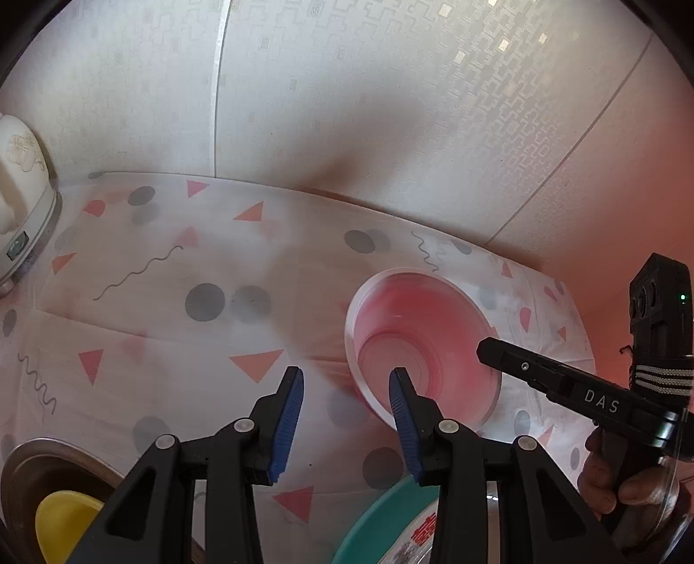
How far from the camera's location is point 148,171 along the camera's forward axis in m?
0.227

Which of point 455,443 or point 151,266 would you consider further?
point 151,266

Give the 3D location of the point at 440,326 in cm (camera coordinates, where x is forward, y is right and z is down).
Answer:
(19.9, 7.2, 3.4)

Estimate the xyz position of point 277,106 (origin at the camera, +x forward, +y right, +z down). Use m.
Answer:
(0.203, -0.062, -0.160)

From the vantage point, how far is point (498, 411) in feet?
0.655

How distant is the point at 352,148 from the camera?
249 millimetres

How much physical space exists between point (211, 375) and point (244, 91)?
232 millimetres

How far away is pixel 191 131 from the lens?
20.4 centimetres

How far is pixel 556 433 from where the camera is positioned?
0.671 ft

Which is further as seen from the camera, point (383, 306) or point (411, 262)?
point (411, 262)

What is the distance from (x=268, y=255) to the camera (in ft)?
0.708

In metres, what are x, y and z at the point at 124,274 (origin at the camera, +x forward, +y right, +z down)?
(0.163, -0.178, -0.010)

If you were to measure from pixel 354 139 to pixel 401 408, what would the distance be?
0.240m

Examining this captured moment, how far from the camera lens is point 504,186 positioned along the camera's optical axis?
0.290 meters

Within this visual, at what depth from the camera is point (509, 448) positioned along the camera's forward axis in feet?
0.206

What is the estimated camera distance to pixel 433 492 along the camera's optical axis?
141 millimetres

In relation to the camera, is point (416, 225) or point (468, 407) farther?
point (416, 225)

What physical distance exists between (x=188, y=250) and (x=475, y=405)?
0.810ft

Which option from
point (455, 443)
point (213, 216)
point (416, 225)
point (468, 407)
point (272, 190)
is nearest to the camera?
point (455, 443)

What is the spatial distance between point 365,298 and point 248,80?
0.685 ft

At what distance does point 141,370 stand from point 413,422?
170mm

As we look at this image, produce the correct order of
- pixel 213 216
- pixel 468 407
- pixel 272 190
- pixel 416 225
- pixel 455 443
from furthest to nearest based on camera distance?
pixel 416 225
pixel 272 190
pixel 213 216
pixel 468 407
pixel 455 443

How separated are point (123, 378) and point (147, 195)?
0.593 ft
